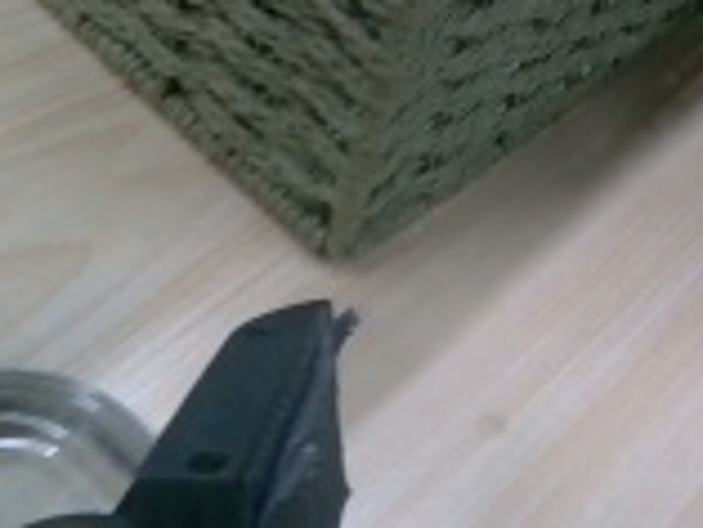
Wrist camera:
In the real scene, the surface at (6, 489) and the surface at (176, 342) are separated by 4.3 centimeters, point to point.
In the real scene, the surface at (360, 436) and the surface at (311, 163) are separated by 5.7 centimeters, point to point.
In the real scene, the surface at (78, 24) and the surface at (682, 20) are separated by 17.8 centimeters, point to point.
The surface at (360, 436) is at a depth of 19.8 centimeters.
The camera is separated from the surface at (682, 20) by 29.8 centimeters.
